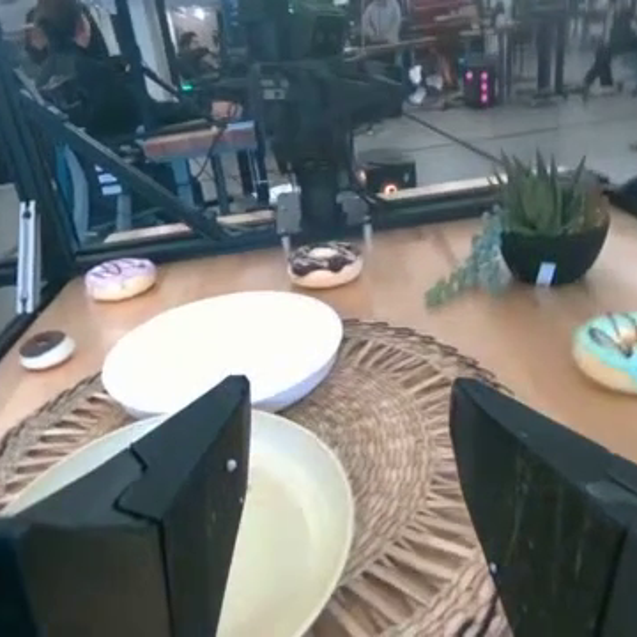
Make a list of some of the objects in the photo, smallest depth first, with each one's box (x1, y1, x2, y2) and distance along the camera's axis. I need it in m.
cream oval plate: [4, 411, 354, 637], 0.302 m
white bowl: [101, 292, 343, 418], 0.489 m
green succulent plant: [425, 152, 609, 308], 0.507 m
black plant pot: [501, 223, 609, 285], 0.514 m
small brown white donut: [19, 331, 76, 372], 0.548 m
small brown white donut: [288, 241, 365, 288], 0.622 m
purple frosted donut: [85, 258, 156, 301], 0.680 m

